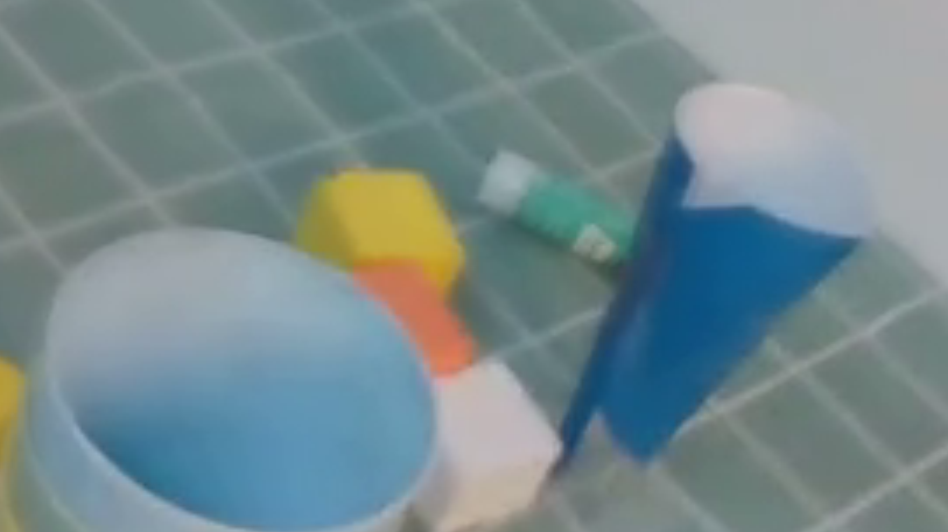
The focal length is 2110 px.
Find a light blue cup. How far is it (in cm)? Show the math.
Position in the image: (236, 404)
Endpoints: (44, 370), (432, 461)
Apparent size = sqrt((432 - 44)^2 + (461 - 370)^2) = 399 px
Real size: about 7.2 cm
Depth = focal length * real size / apparent size = 2110 * 7.2 / 399 = 38.1 cm
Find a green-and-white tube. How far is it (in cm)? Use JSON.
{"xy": [561, 211], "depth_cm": 62.6}
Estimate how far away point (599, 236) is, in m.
0.63
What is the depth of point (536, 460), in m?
0.54
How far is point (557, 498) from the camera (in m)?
0.56
